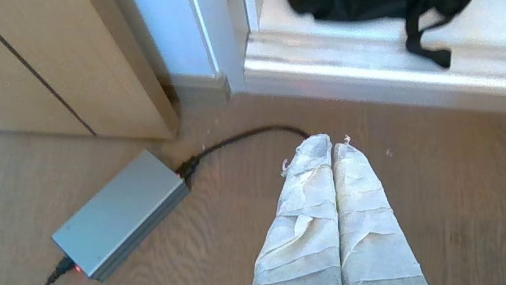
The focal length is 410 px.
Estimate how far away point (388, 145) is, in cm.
80.3
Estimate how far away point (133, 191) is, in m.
0.72
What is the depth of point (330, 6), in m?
0.77
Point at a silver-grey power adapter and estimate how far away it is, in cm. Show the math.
Pixel: (110, 225)
Edge pixels: (73, 261), (170, 170)
Apparent size = sqrt((170 - 73)**2 + (261 - 170)**2) = 133 px
Actual size ~ 21.8 cm
Depth = focal length * actual size / apparent size = 410 * 21.8 / 133 = 67.2 cm
